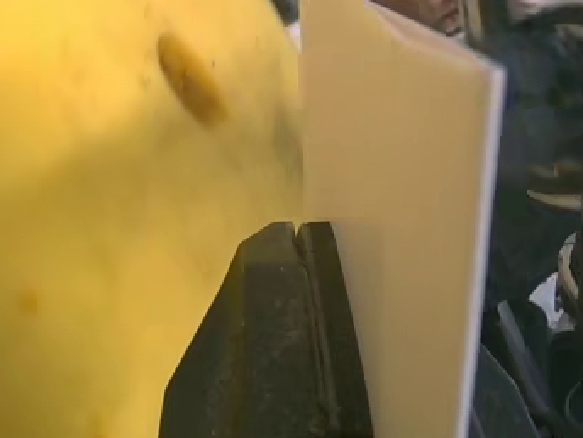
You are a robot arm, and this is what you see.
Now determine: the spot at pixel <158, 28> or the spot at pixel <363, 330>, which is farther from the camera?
spot at pixel <158, 28>
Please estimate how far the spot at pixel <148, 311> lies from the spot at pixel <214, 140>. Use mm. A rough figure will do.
93
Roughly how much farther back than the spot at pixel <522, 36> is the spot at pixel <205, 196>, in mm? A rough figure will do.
57
